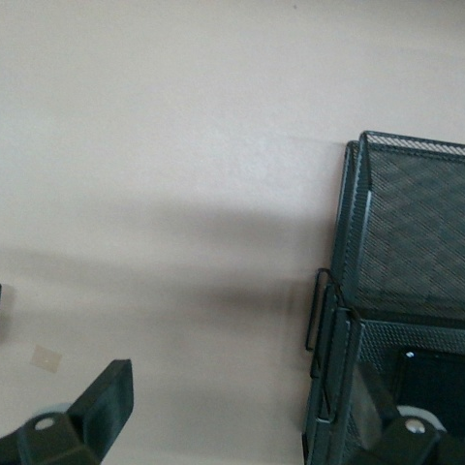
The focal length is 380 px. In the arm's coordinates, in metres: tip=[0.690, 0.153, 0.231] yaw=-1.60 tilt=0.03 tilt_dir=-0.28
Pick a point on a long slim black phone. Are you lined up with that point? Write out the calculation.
Long slim black phone: pixel (448, 387)
Going straight down, the gripper lands at: (256, 271)
Error right in the image ≈ 0.141 m
Error up in the image ≈ -0.062 m
Image right, in the arm's axes = (cos(yaw), sin(yaw)) = (cos(-1.60), sin(-1.60)) = (-0.029, -1.000)
Image up, in the arm's axes = (-sin(yaw), cos(yaw)) = (1.000, -0.029)
Move = error right × image right + error up × image up = 0.141 × (-0.029, -1.000) + (-0.062) × (1.000, -0.029) = (-0.066, -0.139) m
Goal = tip + move = (0.690, 0.153) + (-0.066, -0.139) = (0.624, 0.014) m
Distance to move = √((-0.066)² + (-0.139)²) = 0.154 m
Lined up (within 0.02 m)? 0.154 ≥ 0.02, so no
